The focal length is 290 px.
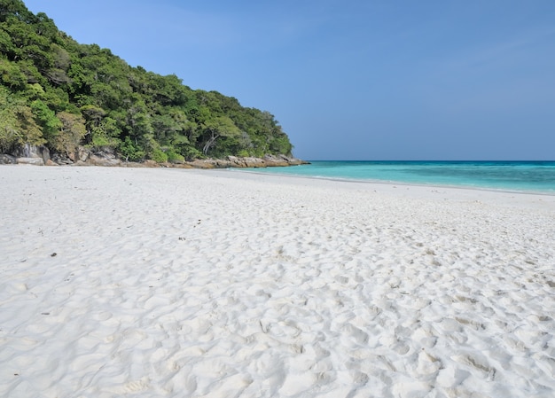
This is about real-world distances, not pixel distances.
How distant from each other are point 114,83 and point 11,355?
154 ft

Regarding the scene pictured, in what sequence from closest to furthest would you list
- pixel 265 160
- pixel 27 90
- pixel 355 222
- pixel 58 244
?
pixel 58 244, pixel 355 222, pixel 27 90, pixel 265 160

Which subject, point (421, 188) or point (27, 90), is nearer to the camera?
point (421, 188)

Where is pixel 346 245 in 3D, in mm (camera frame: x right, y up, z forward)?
(1349, -905, 5617)

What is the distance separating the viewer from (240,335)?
9.16 ft

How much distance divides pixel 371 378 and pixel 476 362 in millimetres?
1034

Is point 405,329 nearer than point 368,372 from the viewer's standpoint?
No

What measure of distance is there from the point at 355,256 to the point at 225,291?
244 centimetres

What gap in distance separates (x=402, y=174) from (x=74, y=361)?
149 feet

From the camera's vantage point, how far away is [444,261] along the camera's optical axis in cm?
498

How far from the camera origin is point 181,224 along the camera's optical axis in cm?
667

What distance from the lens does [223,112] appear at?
67.3 metres

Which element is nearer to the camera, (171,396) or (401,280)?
(171,396)

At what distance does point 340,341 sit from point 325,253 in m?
2.45

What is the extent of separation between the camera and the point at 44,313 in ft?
9.87

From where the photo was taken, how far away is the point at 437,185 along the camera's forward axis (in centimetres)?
2475

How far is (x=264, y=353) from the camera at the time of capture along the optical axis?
2.55m

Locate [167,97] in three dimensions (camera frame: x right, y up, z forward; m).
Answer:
(-20.56, 18.99, 53.28)

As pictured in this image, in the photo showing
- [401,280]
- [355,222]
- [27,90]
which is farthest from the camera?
[27,90]

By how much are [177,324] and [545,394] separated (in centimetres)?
318

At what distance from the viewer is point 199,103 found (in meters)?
63.8

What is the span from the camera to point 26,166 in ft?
79.9

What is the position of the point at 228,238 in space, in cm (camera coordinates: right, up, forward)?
(-99, -80, 575)
